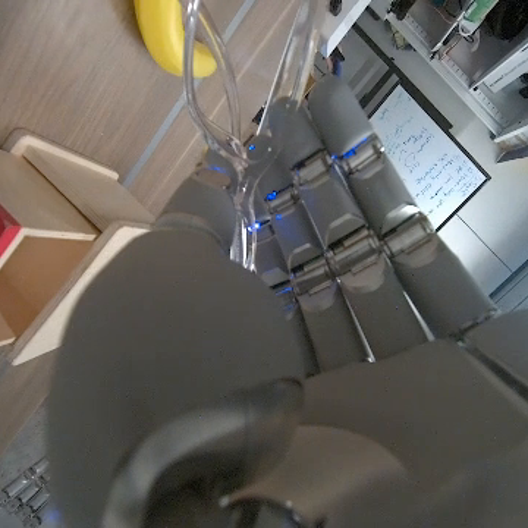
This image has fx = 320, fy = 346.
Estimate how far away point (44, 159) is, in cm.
27.5
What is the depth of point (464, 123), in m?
2.067
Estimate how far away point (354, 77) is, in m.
2.076
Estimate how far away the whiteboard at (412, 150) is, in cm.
193.8
